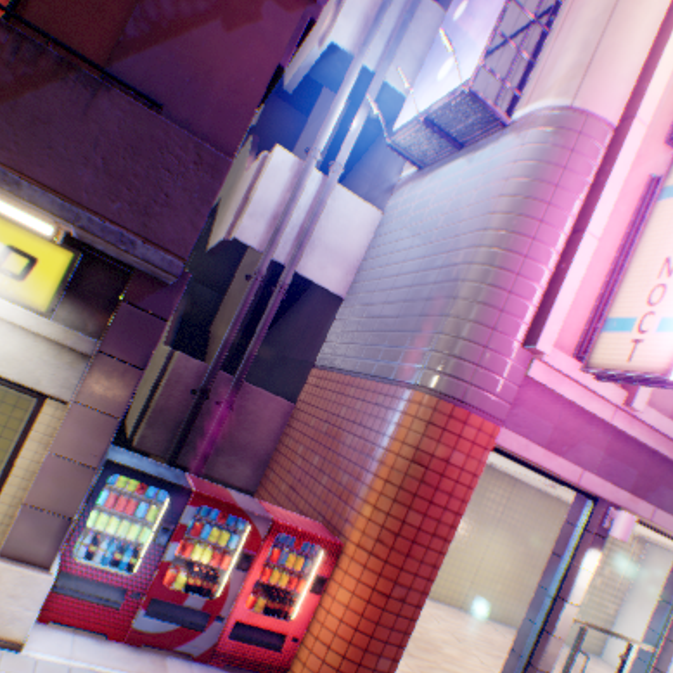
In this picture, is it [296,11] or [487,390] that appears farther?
[487,390]

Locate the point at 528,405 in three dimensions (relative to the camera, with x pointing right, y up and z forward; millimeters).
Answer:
(2750, -1023, 7903)

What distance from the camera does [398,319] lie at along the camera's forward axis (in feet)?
30.7

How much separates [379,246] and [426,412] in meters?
5.05

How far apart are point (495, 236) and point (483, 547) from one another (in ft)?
39.3

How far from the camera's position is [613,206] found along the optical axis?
27.3ft

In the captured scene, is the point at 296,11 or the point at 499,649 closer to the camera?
the point at 296,11

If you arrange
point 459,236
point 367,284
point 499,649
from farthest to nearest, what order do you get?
point 499,649, point 367,284, point 459,236

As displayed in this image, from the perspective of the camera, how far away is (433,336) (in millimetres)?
8109

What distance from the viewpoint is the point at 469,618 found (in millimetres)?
15758

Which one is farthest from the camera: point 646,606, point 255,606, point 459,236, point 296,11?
point 646,606

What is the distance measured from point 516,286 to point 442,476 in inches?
111

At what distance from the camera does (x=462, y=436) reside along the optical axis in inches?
294

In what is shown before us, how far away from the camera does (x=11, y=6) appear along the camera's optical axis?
601 cm

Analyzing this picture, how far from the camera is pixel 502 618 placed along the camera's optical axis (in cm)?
1706

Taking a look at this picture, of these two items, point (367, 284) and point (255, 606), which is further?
point (367, 284)

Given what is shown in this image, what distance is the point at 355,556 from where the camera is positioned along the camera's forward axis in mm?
7355

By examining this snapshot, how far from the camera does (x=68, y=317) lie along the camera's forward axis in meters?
5.86

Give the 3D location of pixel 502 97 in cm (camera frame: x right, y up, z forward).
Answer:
(281, 398, 985)

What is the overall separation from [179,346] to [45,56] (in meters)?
11.0

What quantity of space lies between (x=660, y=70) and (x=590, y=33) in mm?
1137

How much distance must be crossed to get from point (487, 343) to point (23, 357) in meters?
5.65

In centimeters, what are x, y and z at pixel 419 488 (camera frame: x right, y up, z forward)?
(113, -209, 735)
